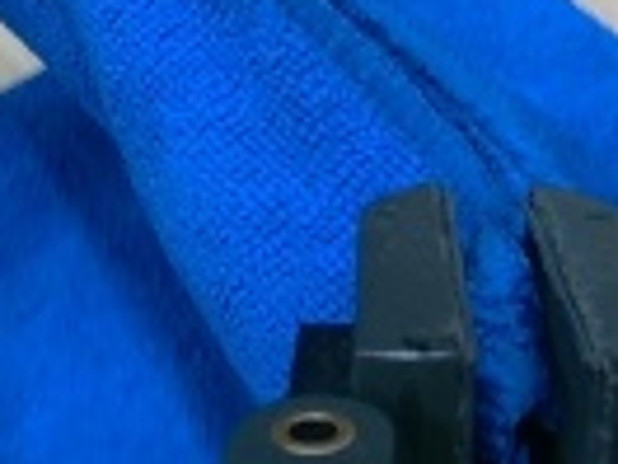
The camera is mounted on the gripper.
- dist pixel (25, 232) to pixel (142, 2) (mm): 67
- dist pixel (531, 208) to pixel (358, 39) (mm): 31
- dist pixel (119, 396) to pixel (316, 433) (mm): 108
- measured depth of pixel (358, 39) (mm): 116
- pixel (81, 7) range from camera (mm): 147
- pixel (142, 2) camera range (mm): 143
- camera depth of pixel (316, 433) (mm): 72
- measured depth of pixel (119, 396) (mm): 174
